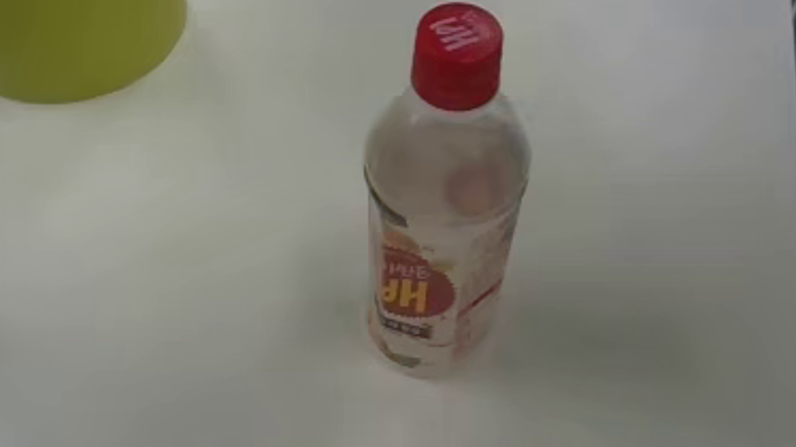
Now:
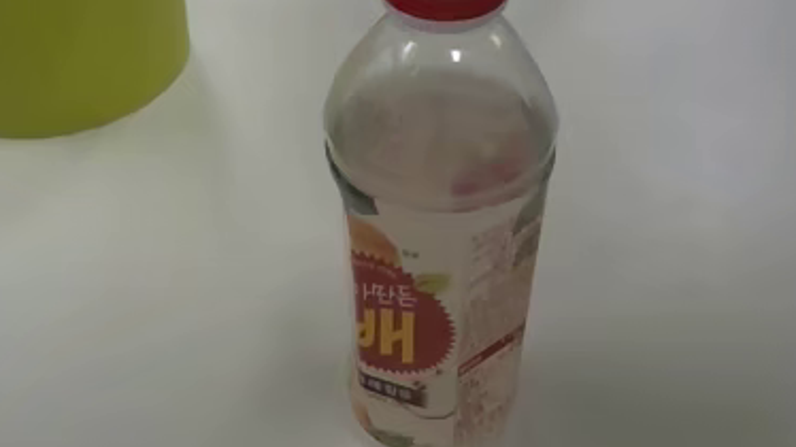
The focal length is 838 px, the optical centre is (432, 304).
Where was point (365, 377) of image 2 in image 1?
[385, 320]
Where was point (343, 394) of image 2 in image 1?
[360, 323]
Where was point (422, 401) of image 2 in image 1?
[428, 335]
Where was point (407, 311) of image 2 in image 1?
[422, 281]
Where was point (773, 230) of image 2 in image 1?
[689, 170]
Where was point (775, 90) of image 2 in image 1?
[696, 35]
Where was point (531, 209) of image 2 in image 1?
[512, 214]
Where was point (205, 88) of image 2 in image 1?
[207, 48]
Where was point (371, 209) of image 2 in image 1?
[402, 223]
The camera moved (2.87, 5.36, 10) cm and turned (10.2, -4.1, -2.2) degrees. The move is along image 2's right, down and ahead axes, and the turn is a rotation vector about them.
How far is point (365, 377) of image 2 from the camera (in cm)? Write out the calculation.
Same point in image 1: (385, 320)
Lens distortion: small
Without the rotation = (385, 320) rotated by (-10.2, 4.1, 2.2) degrees = (441, 471)
Disparity in y = 471 - 377 = 94 px
Pixels from centre = 471 - 304 = 167 px
Depth = (focal length · move down - pixels from centre · move ahead) / disparity = (838 · 5.36 - 167 · 10) / 94 = (4491.68 - 1670) / 94 = 2821.68 / 94 = 30.0 cm
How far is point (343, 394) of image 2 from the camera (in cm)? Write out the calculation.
Same point in image 1: (360, 323)
Lens distortion: small
Without the rotation = (360, 323) rotated by (-10.2, 4.1, 2.2) degrees = (416, 472)
Disparity in y = 472 - 394 = 78 px
Pixels from centre = 472 - 304 = 168 px
Depth = (focal length · move down - pixels from centre · move ahead) / disparity = (838 · 5.36 - 168 · 10) / 78 = (4491.68 - 1680) / 78 = 2811.68 / 78 = 36.0 cm
